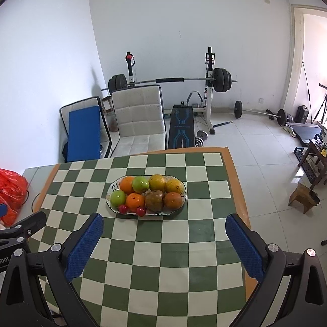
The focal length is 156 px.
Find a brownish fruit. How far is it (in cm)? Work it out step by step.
Location: (154, 200)
Endpoints: (154, 190), (154, 212)
Size in pixels = 212 - 190 = 22 px
True size: about 6.7 cm
Depth = focal length * true size / size in pixels = 156 * 6.7 / 22 = 47.5 cm
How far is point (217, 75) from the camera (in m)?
1.519
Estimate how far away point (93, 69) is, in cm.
157.2
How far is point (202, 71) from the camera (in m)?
1.837
